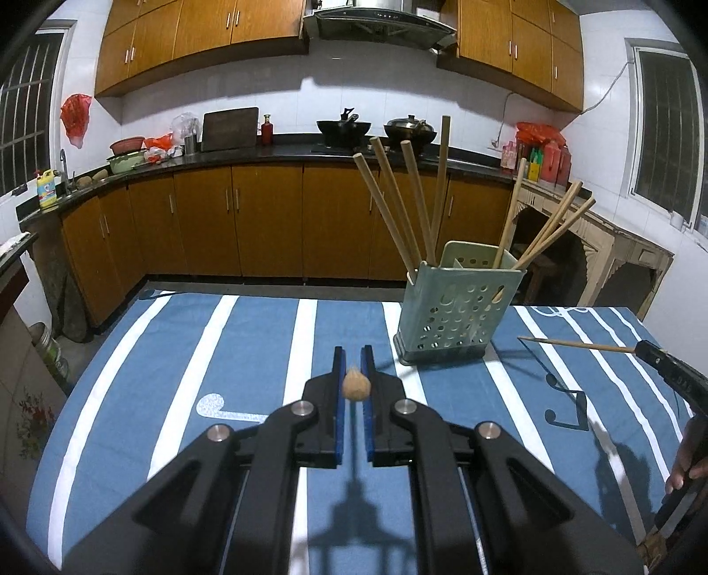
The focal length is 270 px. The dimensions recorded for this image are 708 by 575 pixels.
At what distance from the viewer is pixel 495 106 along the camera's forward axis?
1518 millimetres

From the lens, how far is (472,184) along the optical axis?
1.319 metres

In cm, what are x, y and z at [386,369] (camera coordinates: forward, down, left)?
(32.8, 10.1, -4.1)

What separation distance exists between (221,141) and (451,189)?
155.6cm

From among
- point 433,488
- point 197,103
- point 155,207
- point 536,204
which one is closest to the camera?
point 433,488

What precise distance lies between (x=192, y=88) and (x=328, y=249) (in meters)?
1.654

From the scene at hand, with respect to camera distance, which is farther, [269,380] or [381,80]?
[381,80]

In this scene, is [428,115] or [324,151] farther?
[428,115]

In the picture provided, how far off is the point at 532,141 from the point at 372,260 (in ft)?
5.121

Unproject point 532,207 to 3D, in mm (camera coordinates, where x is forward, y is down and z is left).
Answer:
(1130, -415, -923)

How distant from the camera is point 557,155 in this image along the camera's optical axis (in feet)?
4.441

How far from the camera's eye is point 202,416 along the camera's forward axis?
0.237 meters

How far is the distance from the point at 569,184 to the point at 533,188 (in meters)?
0.915

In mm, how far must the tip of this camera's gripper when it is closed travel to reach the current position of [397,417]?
57

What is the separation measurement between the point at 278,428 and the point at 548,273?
4.763ft

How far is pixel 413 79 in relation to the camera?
1.440 metres

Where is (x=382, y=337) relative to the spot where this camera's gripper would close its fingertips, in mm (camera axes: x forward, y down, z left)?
(246, 34, -41)

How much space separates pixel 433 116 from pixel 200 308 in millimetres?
1916

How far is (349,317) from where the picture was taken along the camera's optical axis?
0.406m

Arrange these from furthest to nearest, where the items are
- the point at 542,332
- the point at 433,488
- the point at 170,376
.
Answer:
the point at 542,332
the point at 170,376
the point at 433,488

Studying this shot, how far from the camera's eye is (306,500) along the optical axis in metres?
0.182

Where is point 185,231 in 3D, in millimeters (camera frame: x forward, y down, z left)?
(1370, -339, 1002)

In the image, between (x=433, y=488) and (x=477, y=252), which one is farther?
(x=477, y=252)

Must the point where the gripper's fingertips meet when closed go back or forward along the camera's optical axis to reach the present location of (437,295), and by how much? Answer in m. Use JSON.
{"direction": "forward", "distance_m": 0.143}

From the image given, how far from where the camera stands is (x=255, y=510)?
41mm

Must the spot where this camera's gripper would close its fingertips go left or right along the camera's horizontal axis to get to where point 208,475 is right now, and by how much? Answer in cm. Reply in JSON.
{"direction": "left", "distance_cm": 3.6}

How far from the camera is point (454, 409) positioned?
0.277 meters
